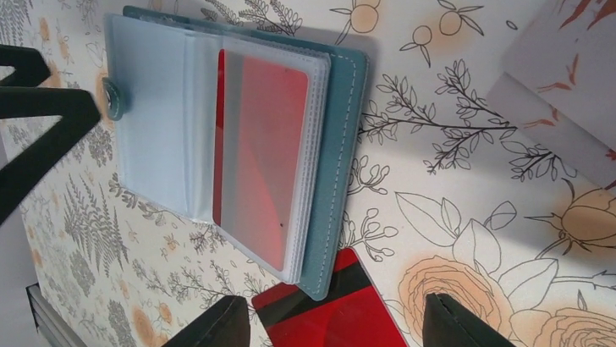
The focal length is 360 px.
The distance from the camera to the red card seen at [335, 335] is 16.5 cm.
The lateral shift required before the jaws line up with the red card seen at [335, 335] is 0.2 cm left.
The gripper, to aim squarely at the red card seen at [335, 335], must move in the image down.
